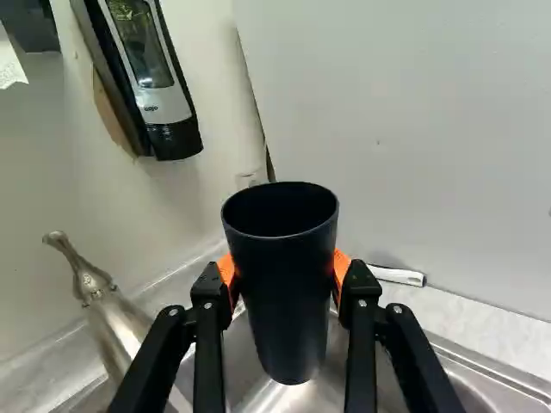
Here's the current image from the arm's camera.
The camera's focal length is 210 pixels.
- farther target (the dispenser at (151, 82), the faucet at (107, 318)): dispenser
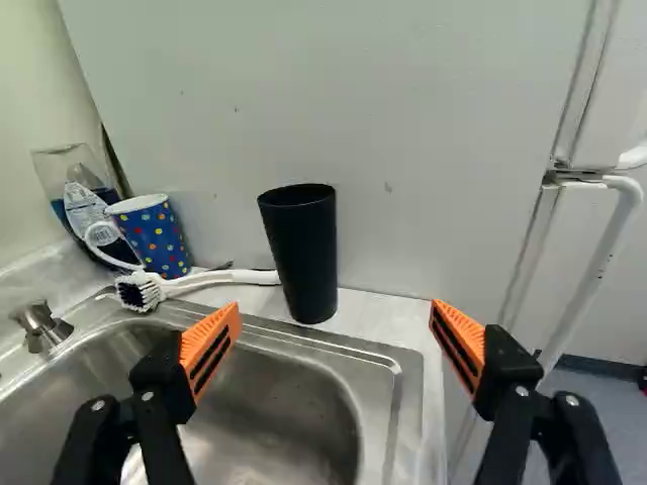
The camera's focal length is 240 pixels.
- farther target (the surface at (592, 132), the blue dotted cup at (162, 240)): blue dotted cup at (162, 240)
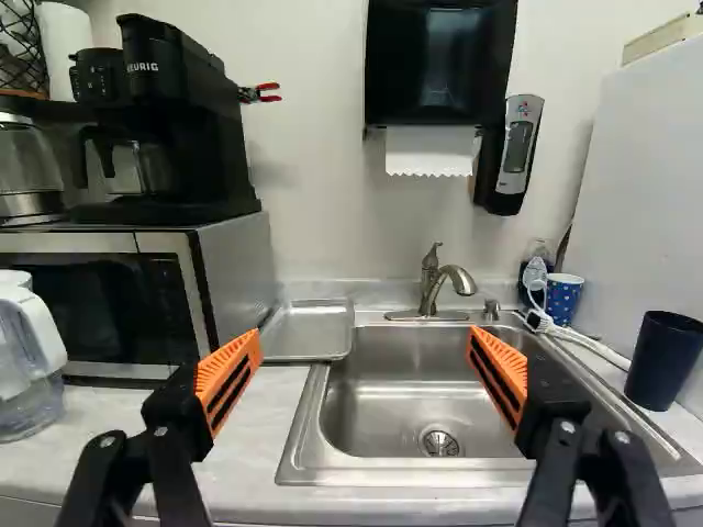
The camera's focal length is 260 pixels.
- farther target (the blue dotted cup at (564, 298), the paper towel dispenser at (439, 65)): blue dotted cup
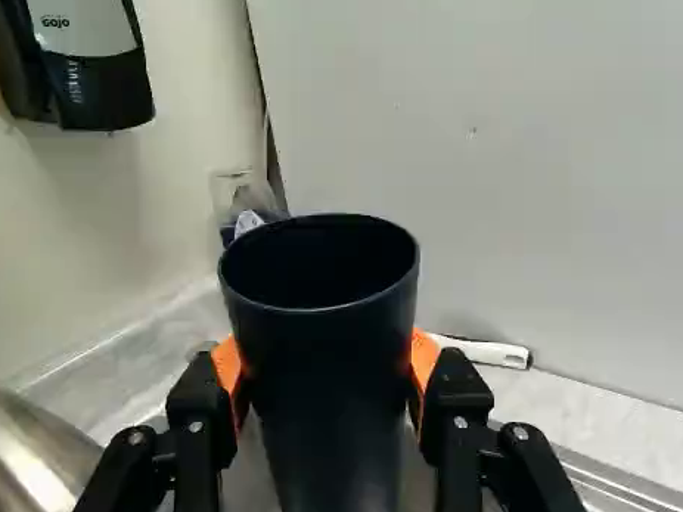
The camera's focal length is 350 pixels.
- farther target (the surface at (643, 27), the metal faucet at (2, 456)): surface at (643, 27)
